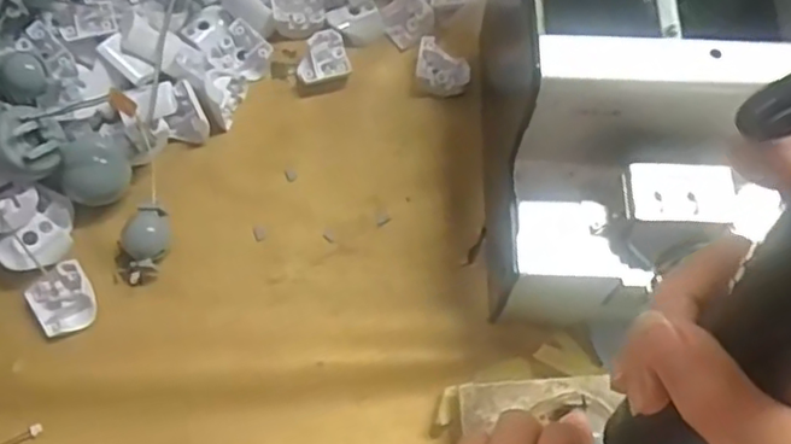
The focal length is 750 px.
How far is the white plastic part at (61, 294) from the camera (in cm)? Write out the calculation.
Endpoints: (44, 269), (79, 331)
Physical span ≈ 3.6 cm
Span in the image = sqrt((79 - 44)^2 + (331 - 269)^2) = 71 px
Depth = focal length * physical span / span in the image = 750 * 3.6 / 71 = 38.0 cm
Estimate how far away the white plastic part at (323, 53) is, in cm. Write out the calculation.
Endpoints: (296, 73), (349, 60)
Physical span ≈ 3.3 cm
Span in the image = sqrt((349 - 296)^2 + (73 - 60)^2) = 55 px
Depth = focal length * physical span / span in the image = 750 * 3.3 / 55 = 45.0 cm
